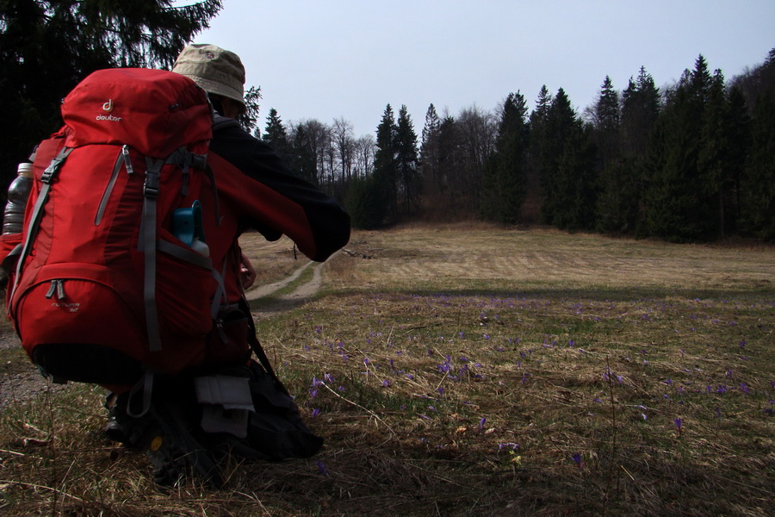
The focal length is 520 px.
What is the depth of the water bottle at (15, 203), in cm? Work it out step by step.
Edges: (25, 162), (9, 234)
True size ~ 28.1 cm
Size in the image = sqrt((25 - 9)**2 + (234 - 162)**2) = 74 px
Distance = focal length * true size / size in the image = 520 * 28.1 / 74 = 197.5 cm
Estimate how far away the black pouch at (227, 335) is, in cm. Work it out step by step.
Edges: (227, 305), (227, 366)
True size ~ 24.8 cm
Size in the image = 366 - 305 = 61 px
Distance = focal length * true size / size in the image = 520 * 24.8 / 61 = 211.4 cm
